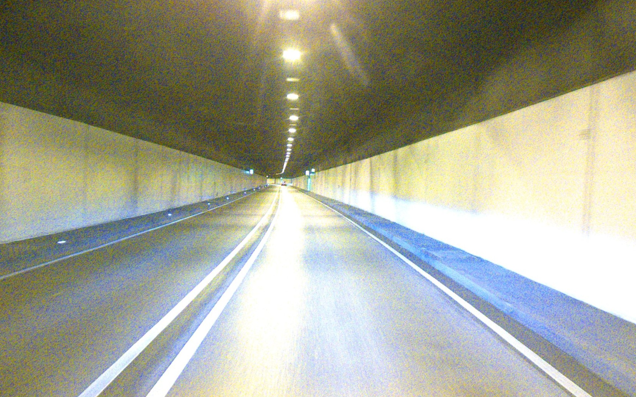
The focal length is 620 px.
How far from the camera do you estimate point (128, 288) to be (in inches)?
354

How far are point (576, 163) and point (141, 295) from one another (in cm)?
602

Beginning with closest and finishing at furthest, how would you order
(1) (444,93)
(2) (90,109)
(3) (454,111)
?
(3) (454,111), (1) (444,93), (2) (90,109)

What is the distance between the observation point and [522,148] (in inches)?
400

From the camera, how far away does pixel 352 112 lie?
31.6 meters

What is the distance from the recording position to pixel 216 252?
1378 centimetres

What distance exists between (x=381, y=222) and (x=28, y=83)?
12.6 m

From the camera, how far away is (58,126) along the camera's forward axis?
1509cm

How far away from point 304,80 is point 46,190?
394 inches

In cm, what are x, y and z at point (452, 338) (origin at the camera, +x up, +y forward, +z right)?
(-136, 634, 138)

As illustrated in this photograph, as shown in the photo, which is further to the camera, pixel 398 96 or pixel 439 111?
pixel 398 96

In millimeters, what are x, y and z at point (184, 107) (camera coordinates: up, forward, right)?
(4270, 30660, -6583)

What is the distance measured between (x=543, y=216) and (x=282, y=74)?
1273cm

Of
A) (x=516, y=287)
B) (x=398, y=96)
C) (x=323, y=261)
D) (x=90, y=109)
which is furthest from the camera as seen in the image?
(x=398, y=96)

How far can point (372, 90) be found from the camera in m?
23.8

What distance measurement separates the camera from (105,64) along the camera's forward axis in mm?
18339

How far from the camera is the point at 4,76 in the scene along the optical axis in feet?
40.4

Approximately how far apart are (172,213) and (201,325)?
20.1 meters

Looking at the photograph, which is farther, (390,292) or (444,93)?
(444,93)

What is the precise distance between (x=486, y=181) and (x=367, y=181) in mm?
20276

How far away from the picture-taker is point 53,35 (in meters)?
14.5

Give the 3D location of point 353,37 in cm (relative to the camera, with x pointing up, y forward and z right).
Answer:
(379, 1522, 87)

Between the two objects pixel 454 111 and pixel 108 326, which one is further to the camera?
pixel 454 111
